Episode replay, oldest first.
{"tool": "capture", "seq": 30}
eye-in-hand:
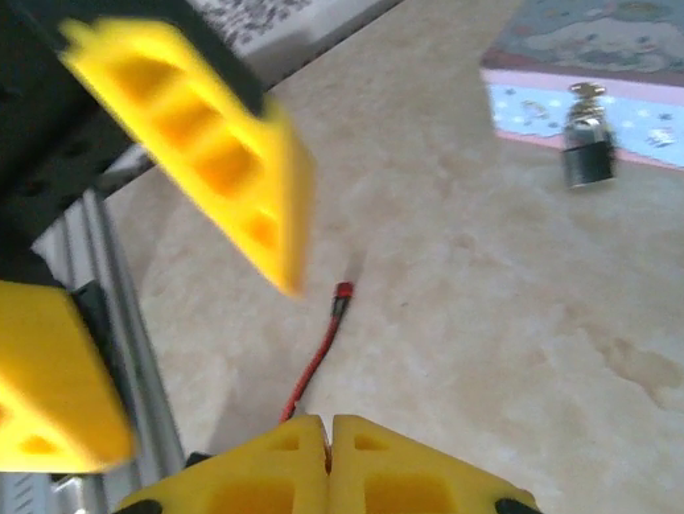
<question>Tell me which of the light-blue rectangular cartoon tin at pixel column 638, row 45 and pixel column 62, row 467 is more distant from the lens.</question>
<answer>It's the light-blue rectangular cartoon tin at pixel column 638, row 45.</answer>
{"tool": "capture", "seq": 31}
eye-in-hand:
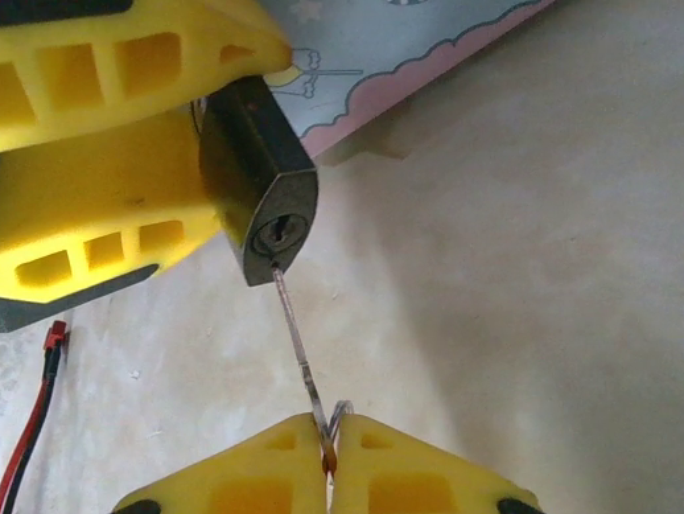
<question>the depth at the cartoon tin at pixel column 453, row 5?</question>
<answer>Around 0.111 m.</answer>
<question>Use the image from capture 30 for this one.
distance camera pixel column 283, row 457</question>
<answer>That's 0.075 m.</answer>
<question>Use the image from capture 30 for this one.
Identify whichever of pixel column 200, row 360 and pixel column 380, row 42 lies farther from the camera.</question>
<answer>Looks like pixel column 380, row 42.</answer>
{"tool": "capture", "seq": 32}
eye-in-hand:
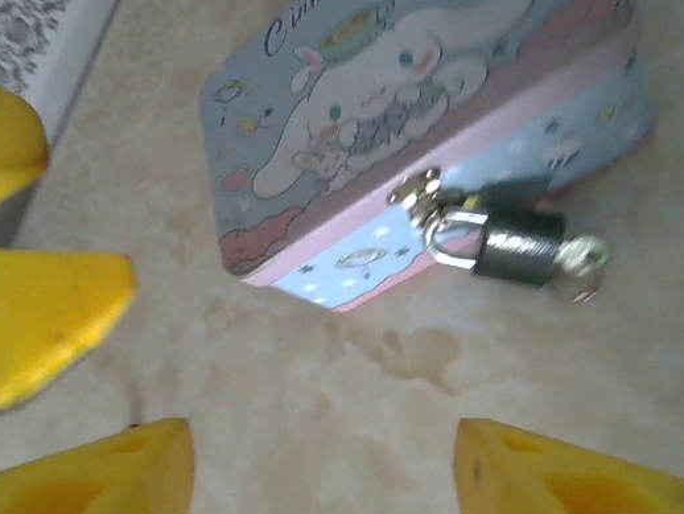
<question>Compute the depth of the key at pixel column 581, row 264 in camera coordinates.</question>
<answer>Roughly 0.208 m.</answer>
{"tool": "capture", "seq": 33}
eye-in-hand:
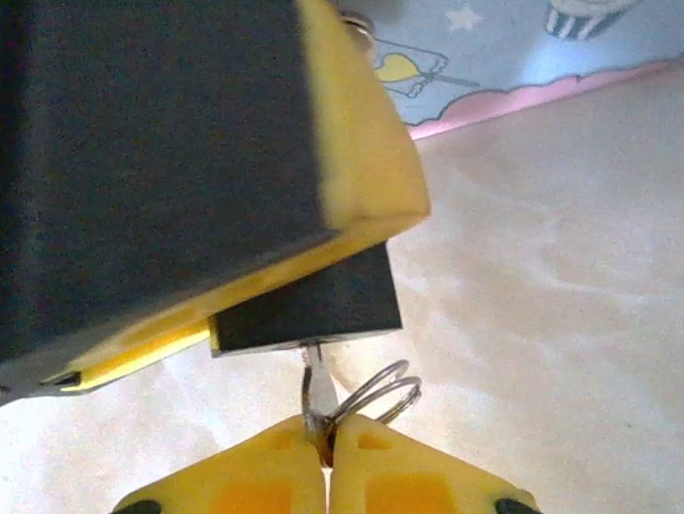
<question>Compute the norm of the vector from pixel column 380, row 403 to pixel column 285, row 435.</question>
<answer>I'd say 0.042 m.</answer>
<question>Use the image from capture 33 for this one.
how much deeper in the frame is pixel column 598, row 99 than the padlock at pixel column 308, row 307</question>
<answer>The gap is 0.039 m.</answer>
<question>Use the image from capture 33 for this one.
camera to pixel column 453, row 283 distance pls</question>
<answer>Around 0.123 m.</answer>
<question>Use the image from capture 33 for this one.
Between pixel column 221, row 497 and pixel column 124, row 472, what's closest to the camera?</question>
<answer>Pixel column 221, row 497.</answer>
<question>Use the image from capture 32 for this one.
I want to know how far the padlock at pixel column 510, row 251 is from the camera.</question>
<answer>0.197 m, roughly.</answer>
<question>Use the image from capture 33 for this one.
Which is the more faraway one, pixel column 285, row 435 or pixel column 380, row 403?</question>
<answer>Farther: pixel column 380, row 403</answer>
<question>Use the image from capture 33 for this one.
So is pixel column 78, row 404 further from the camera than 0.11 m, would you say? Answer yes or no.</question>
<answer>yes</answer>
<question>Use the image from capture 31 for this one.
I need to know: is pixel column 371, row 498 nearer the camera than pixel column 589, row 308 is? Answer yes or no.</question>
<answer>yes</answer>
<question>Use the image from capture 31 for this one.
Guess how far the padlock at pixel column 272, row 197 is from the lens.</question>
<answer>Looks like 0.085 m.</answer>
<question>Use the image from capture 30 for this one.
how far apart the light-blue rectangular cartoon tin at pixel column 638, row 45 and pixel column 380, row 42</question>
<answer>Looks like 0.328 m.</answer>
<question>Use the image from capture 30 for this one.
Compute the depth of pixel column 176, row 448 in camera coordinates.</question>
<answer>0.386 m from the camera.</answer>
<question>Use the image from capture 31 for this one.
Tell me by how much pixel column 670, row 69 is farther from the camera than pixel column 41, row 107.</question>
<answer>The gap is 0.033 m.</answer>
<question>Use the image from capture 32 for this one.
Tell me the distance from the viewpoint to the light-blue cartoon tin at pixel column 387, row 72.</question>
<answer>0.199 m or so.</answer>
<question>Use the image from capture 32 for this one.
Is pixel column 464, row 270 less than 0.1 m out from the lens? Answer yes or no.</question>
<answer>no</answer>
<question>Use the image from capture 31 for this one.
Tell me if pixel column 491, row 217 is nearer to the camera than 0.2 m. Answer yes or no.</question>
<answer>yes</answer>
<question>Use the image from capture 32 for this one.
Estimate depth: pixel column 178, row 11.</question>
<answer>About 0.496 m from the camera.</answer>
